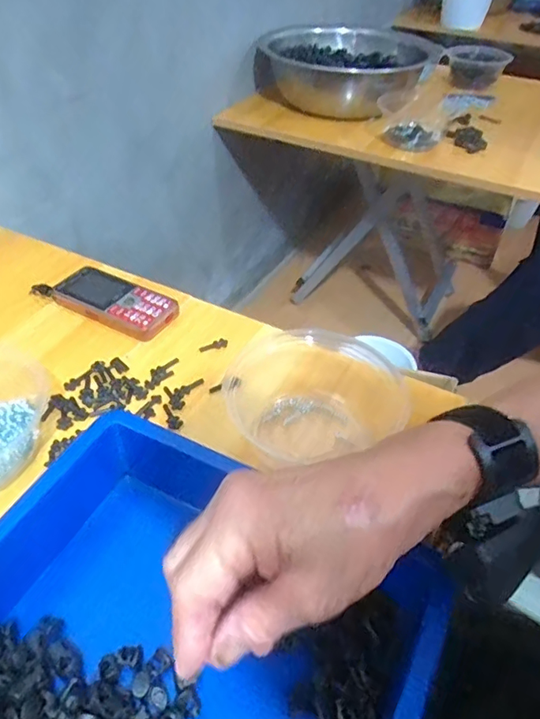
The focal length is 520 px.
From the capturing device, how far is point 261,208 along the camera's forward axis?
4.283ft

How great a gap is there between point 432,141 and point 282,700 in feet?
2.922

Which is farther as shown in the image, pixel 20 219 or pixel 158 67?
pixel 158 67

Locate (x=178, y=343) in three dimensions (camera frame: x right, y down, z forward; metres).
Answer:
(-0.089, -0.016, 0.508)

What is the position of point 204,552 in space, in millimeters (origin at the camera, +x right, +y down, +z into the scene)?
(-29, 85, 230)

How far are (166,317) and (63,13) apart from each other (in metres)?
0.440

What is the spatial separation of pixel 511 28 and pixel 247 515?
203.1 cm

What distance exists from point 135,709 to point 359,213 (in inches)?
50.23

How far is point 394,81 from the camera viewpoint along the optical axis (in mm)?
898

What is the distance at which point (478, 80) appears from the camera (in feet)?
3.782

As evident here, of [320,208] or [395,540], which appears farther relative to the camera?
[320,208]

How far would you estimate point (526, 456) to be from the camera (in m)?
0.261

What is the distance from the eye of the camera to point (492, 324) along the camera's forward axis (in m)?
0.963

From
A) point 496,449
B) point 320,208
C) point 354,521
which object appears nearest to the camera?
point 354,521

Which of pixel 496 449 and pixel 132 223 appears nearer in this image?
pixel 496 449

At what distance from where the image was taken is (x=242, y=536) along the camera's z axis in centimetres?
22.3

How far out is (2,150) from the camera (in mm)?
660

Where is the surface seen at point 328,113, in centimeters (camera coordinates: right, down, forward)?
(11.8, -49.2, 104.3)

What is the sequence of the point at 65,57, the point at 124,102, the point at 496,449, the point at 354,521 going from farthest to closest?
1. the point at 124,102
2. the point at 65,57
3. the point at 496,449
4. the point at 354,521

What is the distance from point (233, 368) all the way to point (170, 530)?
16.6 centimetres

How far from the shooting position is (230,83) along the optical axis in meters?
1.122

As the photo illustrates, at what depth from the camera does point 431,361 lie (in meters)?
1.026

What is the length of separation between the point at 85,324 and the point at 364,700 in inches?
16.20
